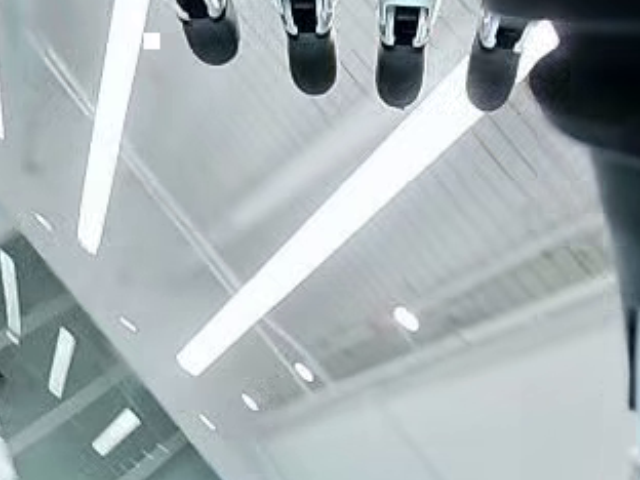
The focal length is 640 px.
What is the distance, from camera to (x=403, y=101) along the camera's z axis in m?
0.195

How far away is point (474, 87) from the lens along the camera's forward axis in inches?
6.63

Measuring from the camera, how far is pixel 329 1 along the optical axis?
16.9 cm

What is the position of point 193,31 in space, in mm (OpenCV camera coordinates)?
(-32, -53, 166)

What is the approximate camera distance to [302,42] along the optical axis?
0.178m

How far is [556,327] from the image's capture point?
1629 mm

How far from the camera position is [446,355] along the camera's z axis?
6.676 feet

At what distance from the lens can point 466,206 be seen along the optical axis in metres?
1.703

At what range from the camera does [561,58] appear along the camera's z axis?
69 mm

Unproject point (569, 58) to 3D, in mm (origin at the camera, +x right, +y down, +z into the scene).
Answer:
(27, -19, 68)

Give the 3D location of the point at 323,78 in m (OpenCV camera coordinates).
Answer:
(0.001, -0.047, 0.189)

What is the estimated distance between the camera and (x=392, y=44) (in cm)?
17.6
